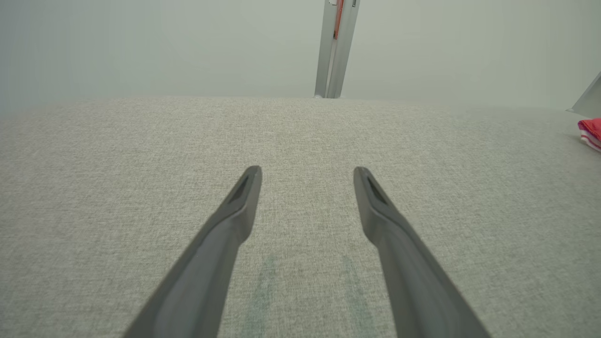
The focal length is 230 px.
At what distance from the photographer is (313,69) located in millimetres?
614

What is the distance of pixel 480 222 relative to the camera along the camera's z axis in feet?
0.573

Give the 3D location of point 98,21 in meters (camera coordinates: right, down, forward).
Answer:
(-0.445, -0.308, 0.478)

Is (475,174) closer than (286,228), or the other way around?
(286,228)

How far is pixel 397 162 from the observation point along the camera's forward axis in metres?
0.222

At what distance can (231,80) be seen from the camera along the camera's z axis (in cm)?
60.4

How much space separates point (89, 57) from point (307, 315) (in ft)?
2.379

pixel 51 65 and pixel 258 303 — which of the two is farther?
pixel 51 65

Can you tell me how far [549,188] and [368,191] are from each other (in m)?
0.254

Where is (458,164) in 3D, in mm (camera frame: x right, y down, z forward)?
(160, 4, 229)

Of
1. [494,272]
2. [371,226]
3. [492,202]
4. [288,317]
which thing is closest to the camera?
[371,226]

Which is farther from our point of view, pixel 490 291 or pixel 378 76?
pixel 378 76

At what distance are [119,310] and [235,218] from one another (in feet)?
0.333

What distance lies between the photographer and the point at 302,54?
1.925ft

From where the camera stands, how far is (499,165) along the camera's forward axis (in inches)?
9.24

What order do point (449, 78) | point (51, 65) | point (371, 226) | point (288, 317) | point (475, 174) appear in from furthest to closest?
point (449, 78)
point (51, 65)
point (475, 174)
point (288, 317)
point (371, 226)

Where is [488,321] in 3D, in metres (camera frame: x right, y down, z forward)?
(0.107, 0.092, 0.123)

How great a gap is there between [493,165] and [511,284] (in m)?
0.137

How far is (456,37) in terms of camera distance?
1.957 ft

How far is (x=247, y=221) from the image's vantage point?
83 millimetres

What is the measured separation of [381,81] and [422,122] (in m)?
0.402

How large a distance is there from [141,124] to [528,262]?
36.7 centimetres

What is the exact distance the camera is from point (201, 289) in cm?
5.8
